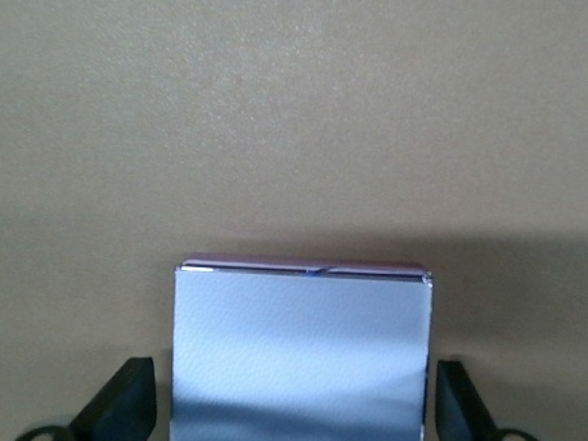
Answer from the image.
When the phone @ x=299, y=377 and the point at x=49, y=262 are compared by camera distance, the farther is the point at x=49, y=262.
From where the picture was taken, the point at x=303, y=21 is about 6 inches away.
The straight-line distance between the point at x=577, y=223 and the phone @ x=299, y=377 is 4 inches.
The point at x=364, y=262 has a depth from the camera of 6 inches.
